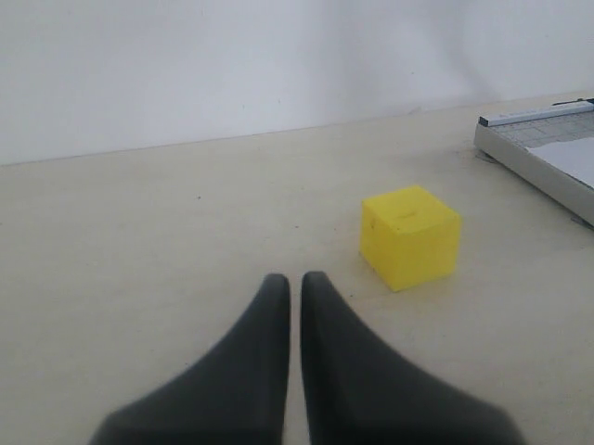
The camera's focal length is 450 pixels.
* **the spot at pixel (167, 93) behind the spot at pixel (99, 217) (depth) (cm):** 13.0
* **depth at the spot at pixel (46, 379) (cm):** 32.1
* **nearer of the spot at pixel (22, 249) and the spot at pixel (148, 362):** spot at pixel (148, 362)
* **the spot at pixel (566, 272) depth (from camera) (cm):** 40.0
* **straight-line distance the spot at pixel (535, 107) to the spot at pixel (566, 272) (cm):** 41.8
* **the spot at pixel (535, 107) distance from viewpoint (cm):** 72.5
